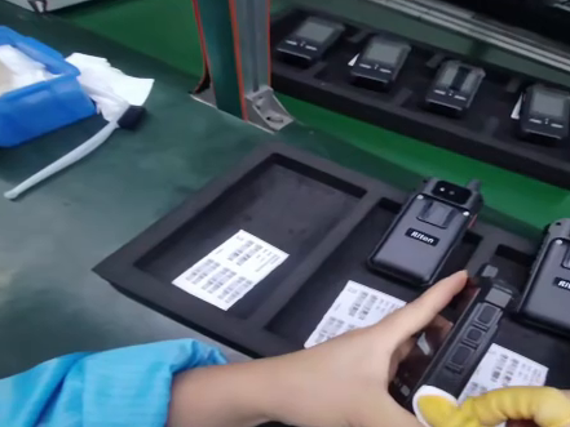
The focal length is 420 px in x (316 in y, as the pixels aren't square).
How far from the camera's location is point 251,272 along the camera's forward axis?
345mm

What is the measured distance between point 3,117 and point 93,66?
0.483ft

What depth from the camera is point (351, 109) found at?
48.6cm

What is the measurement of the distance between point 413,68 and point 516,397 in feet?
1.76

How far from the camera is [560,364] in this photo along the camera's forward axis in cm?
28.8

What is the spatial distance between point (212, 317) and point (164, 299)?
1.57 inches

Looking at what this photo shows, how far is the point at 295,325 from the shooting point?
307mm

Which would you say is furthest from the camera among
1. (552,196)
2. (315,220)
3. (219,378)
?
(552,196)

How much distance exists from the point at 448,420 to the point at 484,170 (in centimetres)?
35.5

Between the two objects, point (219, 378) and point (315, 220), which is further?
point (315, 220)

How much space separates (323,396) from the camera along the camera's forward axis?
20.4cm

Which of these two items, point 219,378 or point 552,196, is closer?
point 219,378

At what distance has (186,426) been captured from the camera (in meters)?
0.22

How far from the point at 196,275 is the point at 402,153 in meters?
0.27

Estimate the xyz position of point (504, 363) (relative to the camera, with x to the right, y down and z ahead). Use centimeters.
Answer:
(16.6, 15.2, 28.6)

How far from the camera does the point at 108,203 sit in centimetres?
41.2

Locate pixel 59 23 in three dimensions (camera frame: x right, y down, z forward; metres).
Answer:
(-0.275, -0.314, 0.599)

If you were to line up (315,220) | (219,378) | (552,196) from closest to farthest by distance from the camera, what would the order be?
(219,378) < (315,220) < (552,196)

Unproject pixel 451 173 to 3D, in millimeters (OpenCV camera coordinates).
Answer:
(183, -59, 436)

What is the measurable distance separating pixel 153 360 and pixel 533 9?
900 mm

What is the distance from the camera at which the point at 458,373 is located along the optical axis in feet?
0.66

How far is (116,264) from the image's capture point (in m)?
0.33
